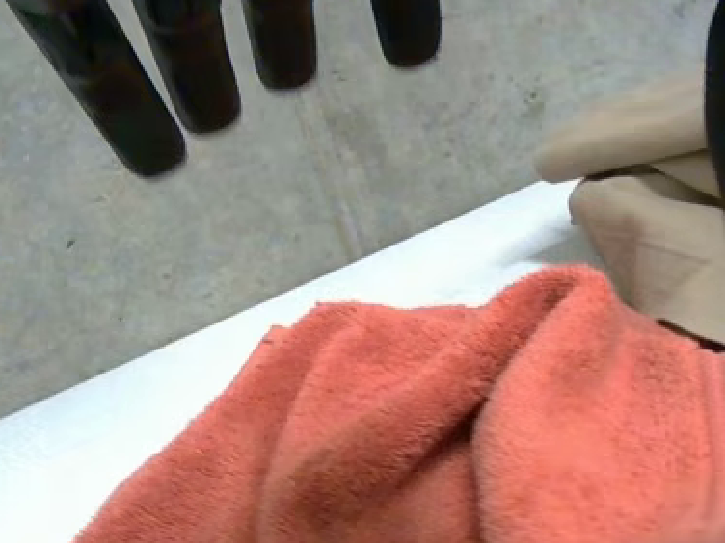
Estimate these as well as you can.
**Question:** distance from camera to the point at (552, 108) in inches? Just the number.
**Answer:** 28.4

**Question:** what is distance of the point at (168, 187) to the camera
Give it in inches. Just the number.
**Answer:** 23.5

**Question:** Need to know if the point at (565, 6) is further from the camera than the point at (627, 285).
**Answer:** Yes

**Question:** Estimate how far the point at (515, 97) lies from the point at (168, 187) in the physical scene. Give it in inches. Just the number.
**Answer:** 12.7

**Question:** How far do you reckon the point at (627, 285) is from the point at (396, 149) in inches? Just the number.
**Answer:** 13.0

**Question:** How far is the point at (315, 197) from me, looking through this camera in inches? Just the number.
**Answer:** 25.3

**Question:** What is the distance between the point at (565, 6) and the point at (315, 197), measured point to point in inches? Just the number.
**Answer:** 11.9

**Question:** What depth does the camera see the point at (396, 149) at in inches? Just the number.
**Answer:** 26.2

